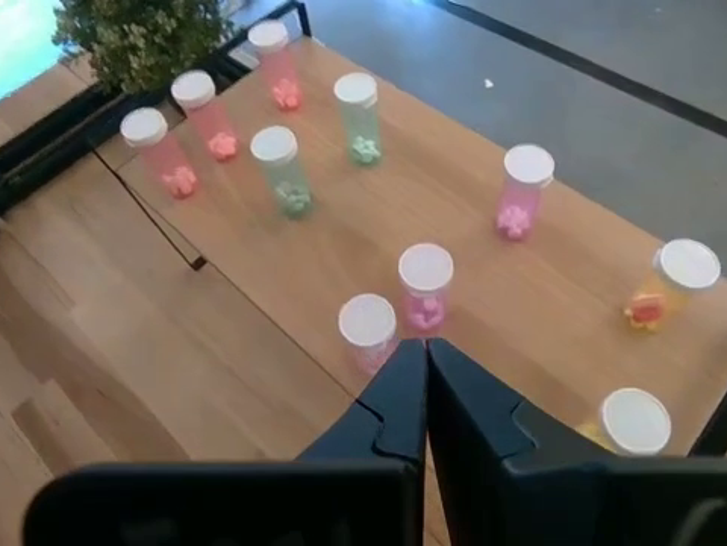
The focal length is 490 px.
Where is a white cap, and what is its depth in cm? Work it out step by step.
Location: (635, 416)
Endpoints: (603, 421), (670, 421)
Span in pixels = 670 - 603 = 67 px
Actual span ≈ 2.6 cm
Distance from the camera = focal length × actual span / span in pixels = 490 × 2.6 / 67 = 19.0 cm
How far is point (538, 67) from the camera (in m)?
1.787
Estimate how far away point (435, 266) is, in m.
0.236
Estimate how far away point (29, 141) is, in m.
0.572
